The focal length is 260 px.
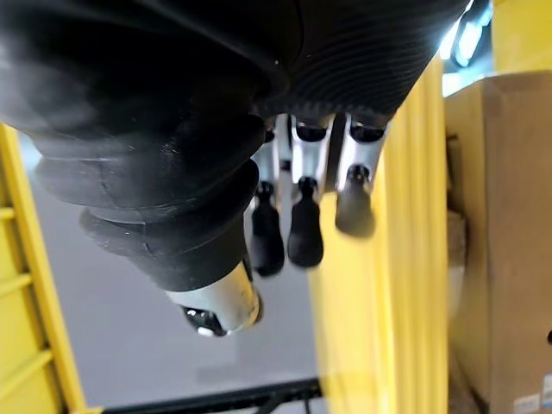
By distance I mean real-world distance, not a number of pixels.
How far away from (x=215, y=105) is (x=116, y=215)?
0.039 m

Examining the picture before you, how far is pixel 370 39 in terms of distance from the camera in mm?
66

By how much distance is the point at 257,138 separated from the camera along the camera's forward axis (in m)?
0.070

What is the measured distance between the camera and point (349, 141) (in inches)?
5.02

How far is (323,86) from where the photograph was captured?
3.03 inches

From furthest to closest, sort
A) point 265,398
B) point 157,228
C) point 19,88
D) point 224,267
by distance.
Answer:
1. point 265,398
2. point 224,267
3. point 157,228
4. point 19,88

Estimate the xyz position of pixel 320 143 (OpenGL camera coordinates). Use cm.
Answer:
(2.5, 3.6, -12.9)

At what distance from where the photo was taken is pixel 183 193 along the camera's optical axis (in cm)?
6.1

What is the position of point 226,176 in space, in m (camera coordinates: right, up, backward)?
(-0.011, 0.011, -0.070)

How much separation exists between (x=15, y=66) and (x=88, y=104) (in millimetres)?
17

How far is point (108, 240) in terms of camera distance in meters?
0.075

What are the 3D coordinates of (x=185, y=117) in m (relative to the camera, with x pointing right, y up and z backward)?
(-0.017, 0.020, -0.054)

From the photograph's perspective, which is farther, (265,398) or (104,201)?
(265,398)

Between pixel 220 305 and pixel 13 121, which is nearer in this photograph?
pixel 13 121

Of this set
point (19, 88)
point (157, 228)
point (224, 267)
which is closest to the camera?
point (19, 88)

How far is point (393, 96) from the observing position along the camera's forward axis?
3.45 inches

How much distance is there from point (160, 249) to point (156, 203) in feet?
0.067

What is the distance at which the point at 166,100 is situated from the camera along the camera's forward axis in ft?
0.165

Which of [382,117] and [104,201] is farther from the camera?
[382,117]

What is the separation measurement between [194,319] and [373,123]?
127 mm

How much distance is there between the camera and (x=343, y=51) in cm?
6.7
